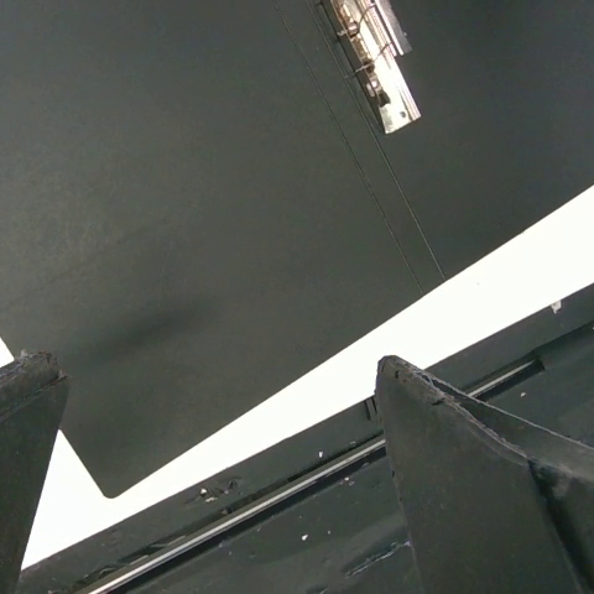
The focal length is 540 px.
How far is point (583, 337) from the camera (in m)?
0.393
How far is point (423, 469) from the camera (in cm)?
11.2
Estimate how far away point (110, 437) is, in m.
0.308
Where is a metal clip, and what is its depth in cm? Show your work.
Position in the image: (370, 34)
Endpoints: (354, 68), (407, 44)
Size in the image = sqrt((407 - 354)^2 + (68 - 44)^2) = 58 px
True size ≈ 3.3 cm
Distance from the camera = focal length * true size / size in the image = 540 * 3.3 / 58 = 30.7 cm
